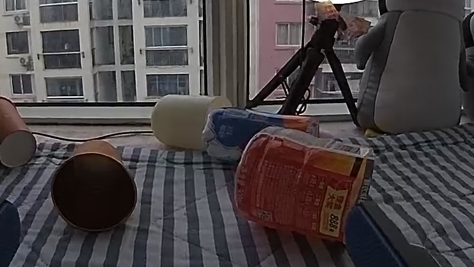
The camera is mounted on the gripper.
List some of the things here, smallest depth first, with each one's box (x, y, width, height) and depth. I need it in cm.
1. red plastic package: [234, 128, 140, 115]; 28.1 cm
2. brown paper cup: [52, 140, 85, 92]; 34.4 cm
3. blue plastic package: [203, 108, 116, 53]; 43.6 cm
4. white cylindrical container: [151, 94, 80, 57]; 51.2 cm
5. black tripod: [246, 16, 112, 109]; 51.3 cm

